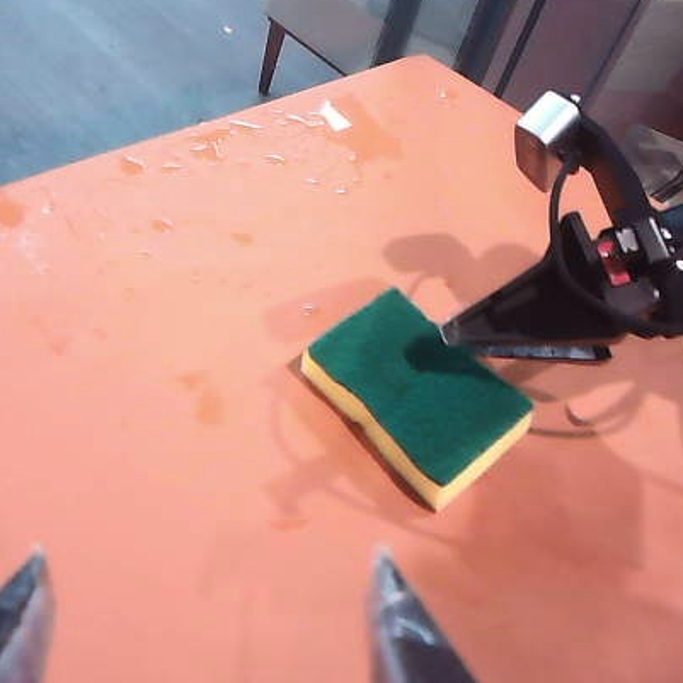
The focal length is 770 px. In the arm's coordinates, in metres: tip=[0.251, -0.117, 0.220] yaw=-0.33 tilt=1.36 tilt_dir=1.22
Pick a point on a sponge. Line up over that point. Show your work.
Sponge: at (418, 396)
Where the gripper would land: below the image
Offset right in the image ≈ 0.101 m
Offset up in the image ≈ 0.214 m
Image right, in the arm's axes = (cos(yaw), sin(yaw)) = (cos(-0.33), sin(-0.33)) = (0.946, -0.324)
Image up, in the arm's axes = (-sin(yaw), cos(yaw)) = (0.324, 0.946)
Move = offset right · image right + offset up · image up = 0.101 · (0.946, -0.324) + 0.214 · (0.324, 0.946) = (0.165, 0.170) m
Goal = tip + move = (0.251, -0.117) + (0.165, 0.170) = (0.416, 0.053) m
Length of the move = √(0.165² + 0.170²) = 0.237 m
Lined up to begin with (within 0.02 m)? 0.237 ≥ 0.02, so no
